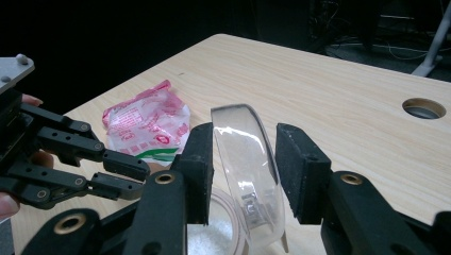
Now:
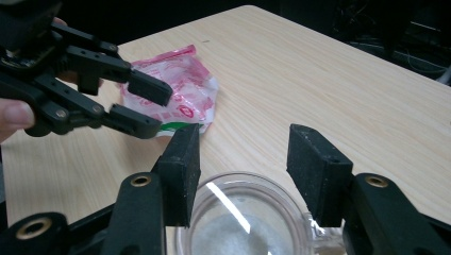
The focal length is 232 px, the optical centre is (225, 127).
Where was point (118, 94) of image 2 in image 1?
[105, 135]
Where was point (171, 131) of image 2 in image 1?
[151, 158]
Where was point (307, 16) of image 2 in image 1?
[284, 30]
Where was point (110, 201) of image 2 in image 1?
hidden
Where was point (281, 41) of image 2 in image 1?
[247, 61]
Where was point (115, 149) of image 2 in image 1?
hidden
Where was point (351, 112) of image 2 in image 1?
[312, 112]
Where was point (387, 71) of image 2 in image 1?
[344, 69]
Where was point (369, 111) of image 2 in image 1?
[329, 108]
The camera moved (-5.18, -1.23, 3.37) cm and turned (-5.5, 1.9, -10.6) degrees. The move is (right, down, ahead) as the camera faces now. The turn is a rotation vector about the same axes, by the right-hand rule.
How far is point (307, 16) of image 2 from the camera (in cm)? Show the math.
Same point in image 1: (284, 30)
Lens distortion: small
Corrected for the turn = (284, 30) rotated by (5.5, -1.9, 10.6) degrees = (298, 16)
Shift in x = 298 - 307 = -9 px, too small to triangulate
Depth by eye: about 144.9 cm
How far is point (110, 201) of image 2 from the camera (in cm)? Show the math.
Same point in image 1: hidden, so can't triangulate
Depth by eye: about 25.3 cm
